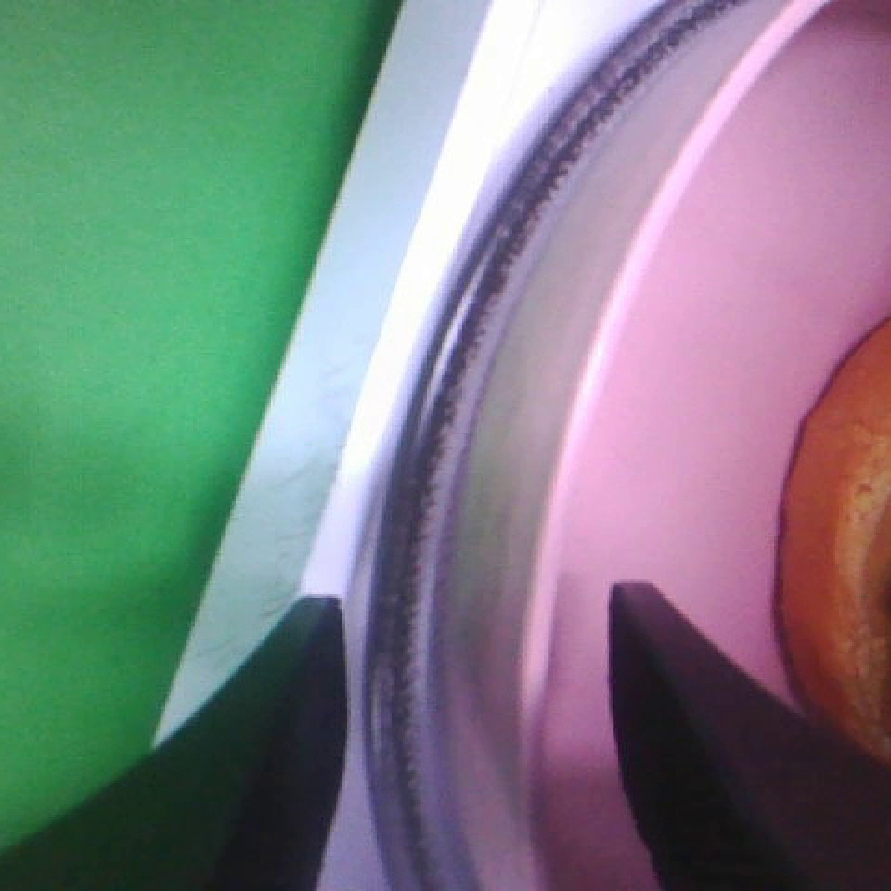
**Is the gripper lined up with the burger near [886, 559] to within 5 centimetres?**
no

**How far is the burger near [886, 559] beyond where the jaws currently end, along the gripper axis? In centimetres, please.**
5.5 centimetres

